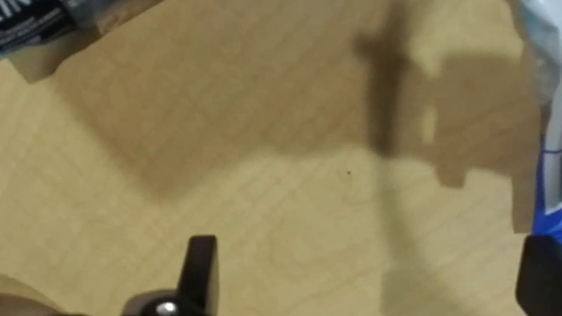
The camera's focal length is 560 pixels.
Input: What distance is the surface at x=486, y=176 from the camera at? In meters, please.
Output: approx. 0.211 m
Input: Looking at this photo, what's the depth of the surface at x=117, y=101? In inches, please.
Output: approx. 10.1 in
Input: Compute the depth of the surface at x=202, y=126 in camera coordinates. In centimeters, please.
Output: approx. 24.5 cm
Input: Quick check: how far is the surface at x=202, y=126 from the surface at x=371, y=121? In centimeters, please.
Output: approx. 7.4 cm
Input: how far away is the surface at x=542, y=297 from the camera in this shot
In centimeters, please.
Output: approx. 14.7 cm
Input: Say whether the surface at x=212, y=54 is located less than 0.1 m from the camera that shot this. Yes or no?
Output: no
